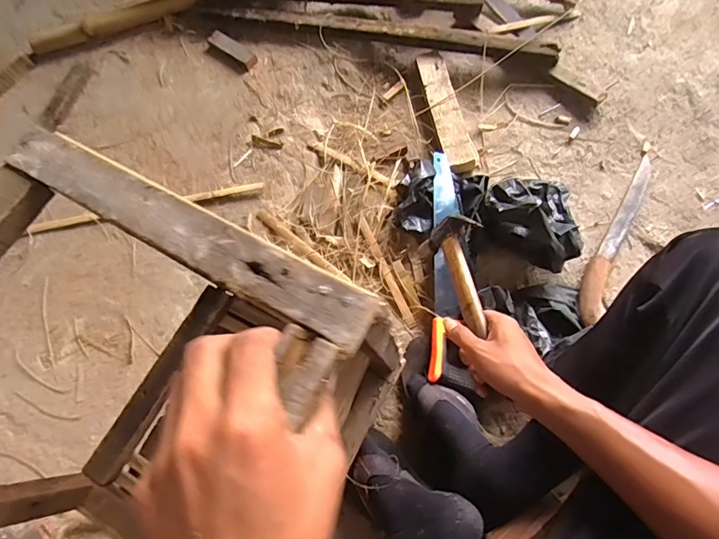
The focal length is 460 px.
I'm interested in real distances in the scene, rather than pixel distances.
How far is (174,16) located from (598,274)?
984 millimetres

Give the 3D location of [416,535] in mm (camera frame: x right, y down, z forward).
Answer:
(74, 335, 572)

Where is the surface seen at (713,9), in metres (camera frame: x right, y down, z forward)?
(0.740, -0.542, 0.906)

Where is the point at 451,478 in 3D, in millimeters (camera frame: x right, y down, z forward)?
(131, 295, 636)

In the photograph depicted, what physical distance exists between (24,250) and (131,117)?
320mm

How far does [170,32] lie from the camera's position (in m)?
1.002

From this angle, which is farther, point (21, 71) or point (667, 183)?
point (21, 71)

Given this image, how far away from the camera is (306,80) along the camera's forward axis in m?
0.934

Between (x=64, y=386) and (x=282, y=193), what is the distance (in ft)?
1.599

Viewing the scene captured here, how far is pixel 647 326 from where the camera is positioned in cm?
46.3

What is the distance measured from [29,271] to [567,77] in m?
1.074

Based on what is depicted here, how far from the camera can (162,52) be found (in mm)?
996

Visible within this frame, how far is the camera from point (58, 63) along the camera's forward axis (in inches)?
40.16

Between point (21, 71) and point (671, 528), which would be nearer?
point (671, 528)

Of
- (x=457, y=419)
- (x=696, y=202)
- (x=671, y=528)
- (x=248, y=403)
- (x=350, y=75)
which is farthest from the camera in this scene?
(x=350, y=75)

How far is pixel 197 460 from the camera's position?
0.607 ft

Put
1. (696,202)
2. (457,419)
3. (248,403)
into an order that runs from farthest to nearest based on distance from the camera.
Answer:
(696,202)
(457,419)
(248,403)

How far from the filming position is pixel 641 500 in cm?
37.3

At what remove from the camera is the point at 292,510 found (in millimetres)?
193

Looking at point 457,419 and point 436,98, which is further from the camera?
point 436,98

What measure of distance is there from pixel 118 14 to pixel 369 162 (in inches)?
24.74

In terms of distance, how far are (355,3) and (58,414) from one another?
951 millimetres

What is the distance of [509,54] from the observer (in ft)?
2.851
